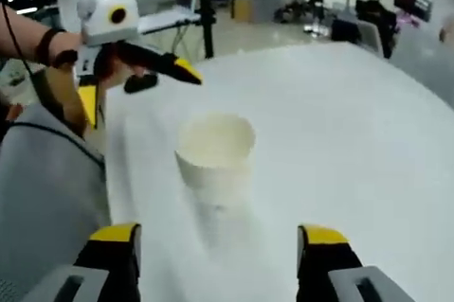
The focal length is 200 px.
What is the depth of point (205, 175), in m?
0.154
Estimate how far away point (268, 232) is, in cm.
21.3
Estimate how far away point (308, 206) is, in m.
0.231
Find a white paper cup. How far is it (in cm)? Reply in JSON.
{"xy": [216, 144], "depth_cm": 19.5}
